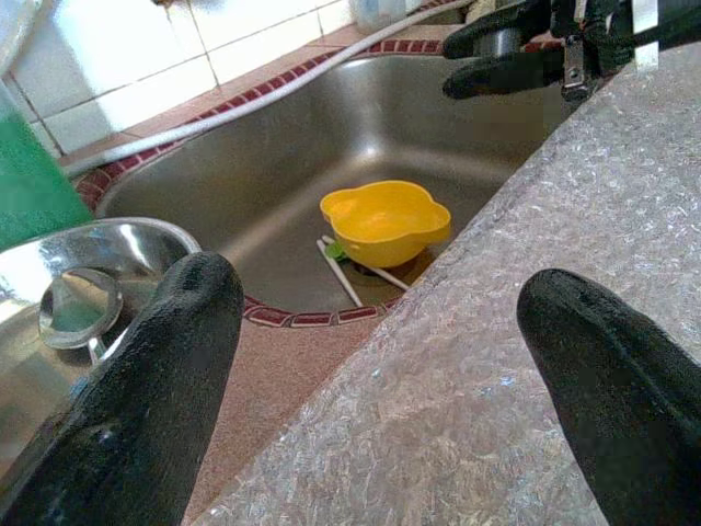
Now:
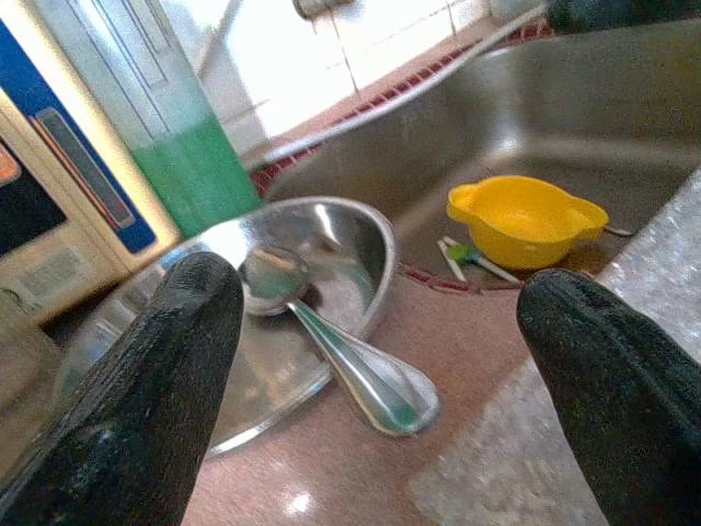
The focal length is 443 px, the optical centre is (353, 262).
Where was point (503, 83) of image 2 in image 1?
[364, 93]
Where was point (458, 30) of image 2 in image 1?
[326, 33]
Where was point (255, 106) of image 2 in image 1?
[97, 96]
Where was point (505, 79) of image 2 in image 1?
[366, 89]
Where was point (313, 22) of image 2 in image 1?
[167, 9]
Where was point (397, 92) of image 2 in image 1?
[258, 93]
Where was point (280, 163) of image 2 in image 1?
[124, 163]
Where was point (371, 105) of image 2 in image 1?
[230, 105]
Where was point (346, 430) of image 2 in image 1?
hidden
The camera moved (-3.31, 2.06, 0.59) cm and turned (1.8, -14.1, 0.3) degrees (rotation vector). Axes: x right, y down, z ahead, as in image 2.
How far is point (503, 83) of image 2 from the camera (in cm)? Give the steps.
In image 1: (364, 93)
Lens distortion: small
With the camera's turn undone = (364, 93) rotated by (-1.8, 14.1, -0.3) degrees = (474, 103)
Shift in x = 474 - 503 = -29 px
Pixels from centre = 474 - 353 = 121 px
Depth = (focal length × move right - pixels from centre × move ahead) / shift = (443 × (-3.31) - 121 × 0.59) / (-29) = (-1466.33 - 71.39) / (-29) = -1537.72 / (-29) = 53.0 cm
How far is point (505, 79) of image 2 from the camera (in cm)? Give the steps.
In image 1: (366, 89)
Lens distortion: small
With the camera's turn undone = (366, 89) rotated by (-1.8, 14.1, -0.3) degrees = (476, 98)
Shift in x = 476 - 505 = -29 px
Pixels from centre = 476 - 353 = 123 px
Depth = (focal length × move right - pixels from centre × move ahead) / shift = (443 × (-3.31) - 123 × 0.59) / (-29) = (-1466.33 - 72.57) / (-29) = -1538.9 / (-29) = 53.1 cm
